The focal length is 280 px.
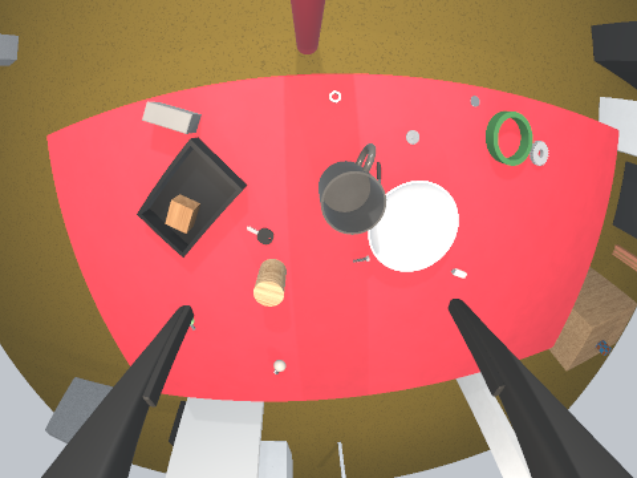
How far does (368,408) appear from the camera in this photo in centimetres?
199.2

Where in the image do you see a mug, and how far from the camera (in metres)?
(352, 194), 0.425 metres

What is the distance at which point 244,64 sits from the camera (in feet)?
3.274

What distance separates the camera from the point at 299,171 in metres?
0.412

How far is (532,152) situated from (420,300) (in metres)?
0.370

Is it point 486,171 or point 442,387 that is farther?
point 442,387

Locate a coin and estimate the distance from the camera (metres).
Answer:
(413, 137), 0.392 metres

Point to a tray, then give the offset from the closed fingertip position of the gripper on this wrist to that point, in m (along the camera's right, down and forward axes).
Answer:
(193, 187), offset (-0.201, -0.105, 0.318)

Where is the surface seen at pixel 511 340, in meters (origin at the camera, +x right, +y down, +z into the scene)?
(0.536, 0.286, 0.610)

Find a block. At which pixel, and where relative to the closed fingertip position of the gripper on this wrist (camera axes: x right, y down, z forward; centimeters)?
[182, 213], offset (-20.9, -6.4, 30.0)

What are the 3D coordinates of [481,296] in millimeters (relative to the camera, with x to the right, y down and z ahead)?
(356, 128, 532)

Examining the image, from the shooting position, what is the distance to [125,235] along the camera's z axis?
439 millimetres

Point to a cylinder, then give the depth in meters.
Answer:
[271,283], 0.407 meters

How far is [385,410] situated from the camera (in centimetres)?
203.3

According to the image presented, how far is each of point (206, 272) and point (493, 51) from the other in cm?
153.0

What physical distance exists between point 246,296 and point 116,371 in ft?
7.533

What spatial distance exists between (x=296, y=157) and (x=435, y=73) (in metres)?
1.050

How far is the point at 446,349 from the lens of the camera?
0.594 meters

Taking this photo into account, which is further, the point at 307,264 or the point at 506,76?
the point at 506,76

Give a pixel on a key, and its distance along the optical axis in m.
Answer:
(263, 235), 0.448 m

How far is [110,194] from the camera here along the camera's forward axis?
0.405m

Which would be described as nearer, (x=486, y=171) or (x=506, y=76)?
(x=486, y=171)

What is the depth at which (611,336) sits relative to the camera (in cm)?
100.2
